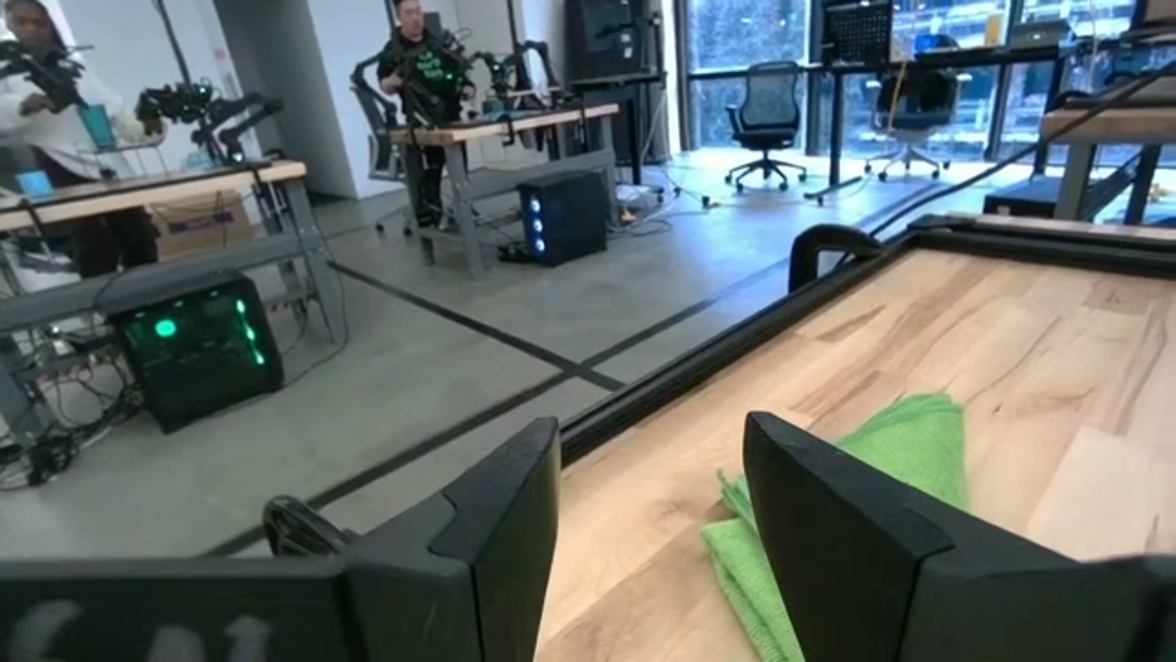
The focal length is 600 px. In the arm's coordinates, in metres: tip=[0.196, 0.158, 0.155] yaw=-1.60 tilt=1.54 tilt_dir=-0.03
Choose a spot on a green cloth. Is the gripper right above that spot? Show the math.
Green cloth: at (923, 453)
Going straight down, the gripper lands: below the picture
Gap right in the picture ≈ 0.155 m
Gap up in the picture ≈ 0.174 m
Picture right, in the arm's axes = (cos(yaw), sin(yaw)) = (cos(-1.60), sin(-1.60)) = (-0.029, -1.000)
Picture up, in the arm's axes = (-sin(yaw), cos(yaw)) = (1.000, -0.029)
Move = gap right · picture right + gap up · picture up = 0.155 · (-0.029, -1.000) + 0.174 · (1.000, -0.029) = (0.170, -0.160) m
Target = tip + move = (0.196, 0.158) + (0.170, -0.160) = (0.366, -0.002) m
Distance to move = √(0.170² + (-0.160)²) = 0.233 m
Lined up (within 0.02 m)? 0.233 ≥ 0.02, so no
